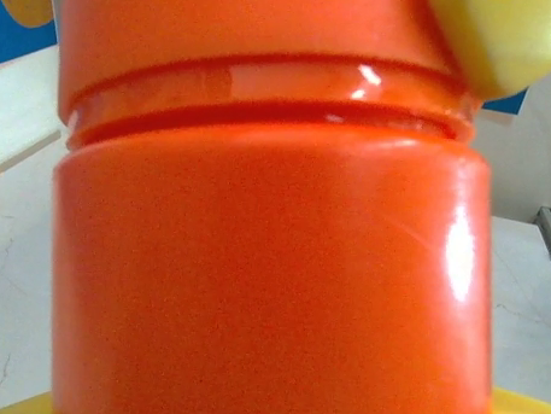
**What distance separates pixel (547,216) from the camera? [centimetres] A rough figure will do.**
66 centimetres

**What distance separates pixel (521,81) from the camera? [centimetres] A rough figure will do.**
5 centimetres

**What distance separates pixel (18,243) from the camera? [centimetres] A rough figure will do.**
50 centimetres

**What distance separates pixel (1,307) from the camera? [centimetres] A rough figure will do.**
42 centimetres

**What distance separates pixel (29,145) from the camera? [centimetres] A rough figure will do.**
70 centimetres

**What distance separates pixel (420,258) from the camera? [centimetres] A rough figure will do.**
5 centimetres

